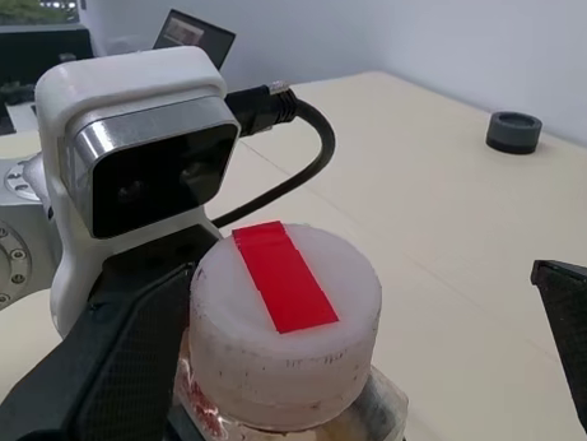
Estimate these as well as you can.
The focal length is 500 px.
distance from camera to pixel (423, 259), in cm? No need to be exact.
About 40 cm.
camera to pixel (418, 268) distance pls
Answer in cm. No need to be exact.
About 39 cm.
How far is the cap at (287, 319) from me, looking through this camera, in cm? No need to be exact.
About 9 cm.
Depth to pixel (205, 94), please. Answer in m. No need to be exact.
About 0.13 m.
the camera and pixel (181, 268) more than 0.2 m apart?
No.
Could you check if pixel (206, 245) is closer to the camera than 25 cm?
Yes.
